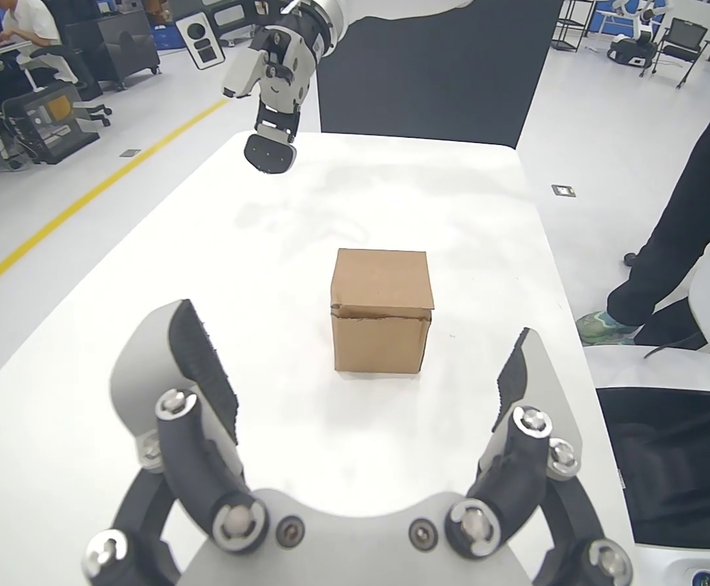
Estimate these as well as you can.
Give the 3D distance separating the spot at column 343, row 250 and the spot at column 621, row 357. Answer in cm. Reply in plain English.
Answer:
Between the spot at column 343, row 250 and the spot at column 621, row 357, the distance is 77 cm.
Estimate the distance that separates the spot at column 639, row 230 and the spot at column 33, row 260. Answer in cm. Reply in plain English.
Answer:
The spot at column 639, row 230 and the spot at column 33, row 260 sit about 314 cm from each other.
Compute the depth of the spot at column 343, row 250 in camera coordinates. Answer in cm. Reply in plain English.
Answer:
The distance from the camera to the spot at column 343, row 250 is 29 cm.
